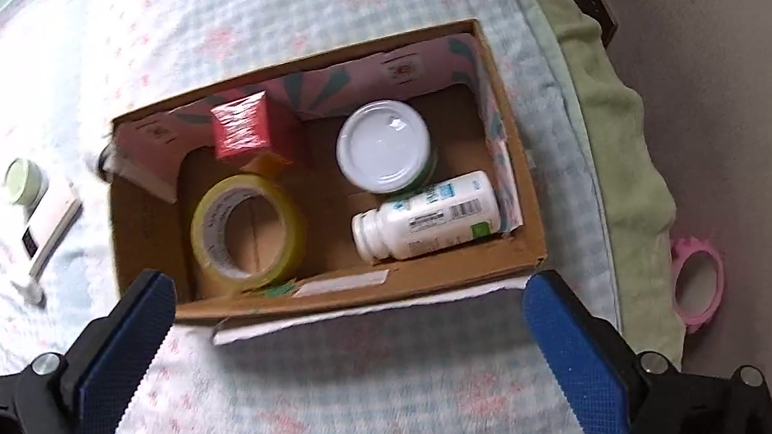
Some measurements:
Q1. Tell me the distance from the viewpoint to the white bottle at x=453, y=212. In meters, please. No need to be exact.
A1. 0.29 m

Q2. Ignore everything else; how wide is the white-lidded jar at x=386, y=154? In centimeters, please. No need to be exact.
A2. 7 cm

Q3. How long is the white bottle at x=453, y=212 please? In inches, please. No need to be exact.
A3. 4 in

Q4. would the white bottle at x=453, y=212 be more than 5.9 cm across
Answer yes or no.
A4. No

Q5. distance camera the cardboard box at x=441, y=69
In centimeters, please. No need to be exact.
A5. 32 cm

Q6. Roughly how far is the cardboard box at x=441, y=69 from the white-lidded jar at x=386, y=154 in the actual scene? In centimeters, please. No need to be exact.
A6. 8 cm

